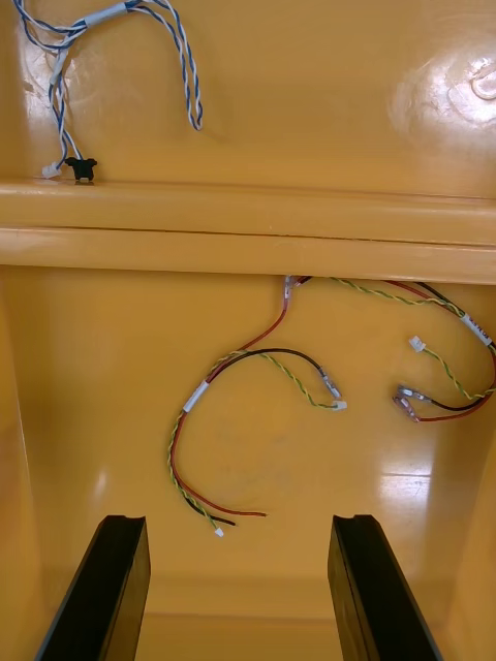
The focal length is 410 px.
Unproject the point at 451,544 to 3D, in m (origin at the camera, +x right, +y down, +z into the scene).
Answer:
(0.149, 0.151, 0.284)

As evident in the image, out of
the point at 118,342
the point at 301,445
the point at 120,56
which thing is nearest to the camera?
the point at 120,56

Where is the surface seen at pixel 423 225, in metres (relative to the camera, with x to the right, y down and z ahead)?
(0.071, -0.041, 0.157)

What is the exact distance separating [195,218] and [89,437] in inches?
6.66

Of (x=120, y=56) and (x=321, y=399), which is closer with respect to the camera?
(x=120, y=56)

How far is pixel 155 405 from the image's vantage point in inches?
9.84

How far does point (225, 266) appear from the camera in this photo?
0.530 ft

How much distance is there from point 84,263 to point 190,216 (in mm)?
46

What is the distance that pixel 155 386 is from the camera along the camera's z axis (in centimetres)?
24.6

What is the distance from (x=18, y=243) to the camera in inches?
6.19

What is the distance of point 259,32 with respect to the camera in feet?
0.62

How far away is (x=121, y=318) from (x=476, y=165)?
0.21 m

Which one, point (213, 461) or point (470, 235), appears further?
point (213, 461)

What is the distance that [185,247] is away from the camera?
0.16 metres

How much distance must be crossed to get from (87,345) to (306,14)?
204 millimetres

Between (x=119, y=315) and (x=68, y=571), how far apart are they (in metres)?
0.20

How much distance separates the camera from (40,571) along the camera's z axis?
0.29 m

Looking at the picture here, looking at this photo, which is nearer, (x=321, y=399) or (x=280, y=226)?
(x=280, y=226)

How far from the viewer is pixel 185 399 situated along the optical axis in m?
0.25

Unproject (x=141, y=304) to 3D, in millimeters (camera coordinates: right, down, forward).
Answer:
(-56, -15, 231)

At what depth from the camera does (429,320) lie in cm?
23.4

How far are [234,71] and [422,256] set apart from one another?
4.99 inches

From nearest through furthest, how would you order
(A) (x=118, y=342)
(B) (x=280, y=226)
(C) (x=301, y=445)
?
1. (B) (x=280, y=226)
2. (A) (x=118, y=342)
3. (C) (x=301, y=445)
